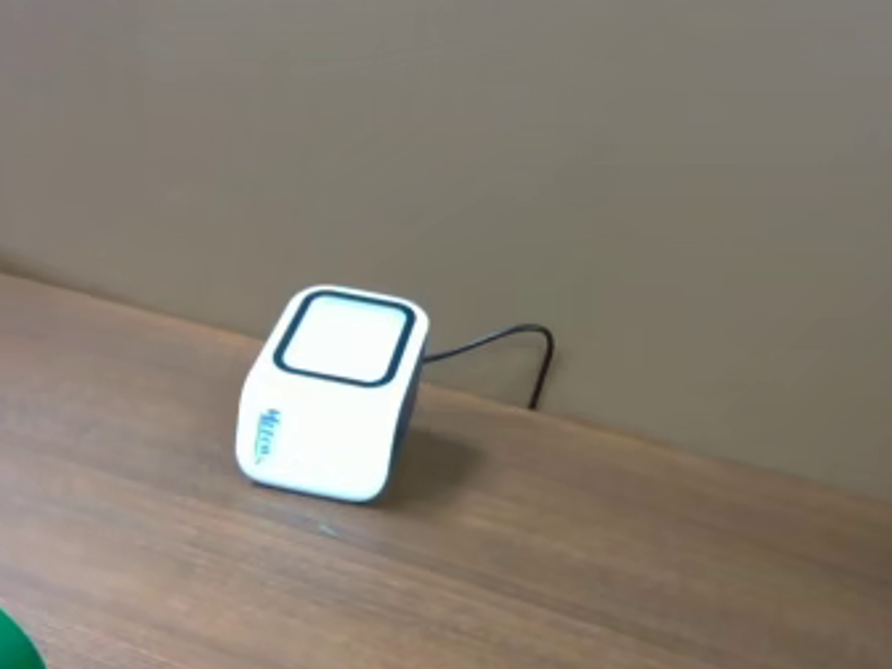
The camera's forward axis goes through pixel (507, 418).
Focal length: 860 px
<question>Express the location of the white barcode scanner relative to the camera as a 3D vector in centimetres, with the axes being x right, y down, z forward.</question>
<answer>(-9.8, -2.7, 49.6)</answer>
